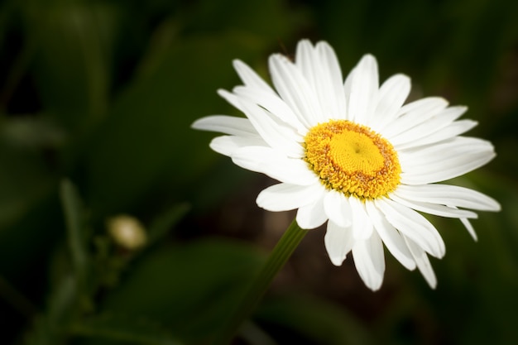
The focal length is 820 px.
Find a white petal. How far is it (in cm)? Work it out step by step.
Location: (449, 196)
Edges: (397, 189), (499, 204)
Size in the image = √((499 - 397)² + (204 - 189)²) = 103 px
Physical size ≈ 2.5 cm
Distance from the camera = focal length × physical size / size in the image = 820 × 2.5 / 103 = 19.9 cm
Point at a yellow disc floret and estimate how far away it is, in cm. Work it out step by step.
Location: (352, 159)
Edges: (306, 135), (398, 183)
Size in the image = √((398 - 306)² + (183 - 135)²) = 104 px
Physical size ≈ 2.6 cm
Distance from the camera = focal length × physical size / size in the image = 820 × 2.6 / 104 = 20.5 cm
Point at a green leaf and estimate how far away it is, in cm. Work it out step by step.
Location: (75, 232)
Edges: (67, 179), (85, 291)
Size in the image = √((85 - 67)² + (291 - 179)²) = 113 px
Physical size ≈ 3.1 cm
Distance from the camera = focal length × physical size / size in the image = 820 × 3.1 / 113 = 22.5 cm
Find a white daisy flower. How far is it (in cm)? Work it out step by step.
Location: (354, 156)
Edges: (220, 92), (473, 231)
Size in the image = √((473 - 220)² + (231 - 92)²) = 289 px
Physical size ≈ 7.1 cm
Distance from the camera = focal length × physical size / size in the image = 820 × 7.1 / 289 = 20.1 cm
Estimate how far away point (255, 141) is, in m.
0.20
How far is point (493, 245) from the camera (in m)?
0.29
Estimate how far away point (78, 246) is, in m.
0.22
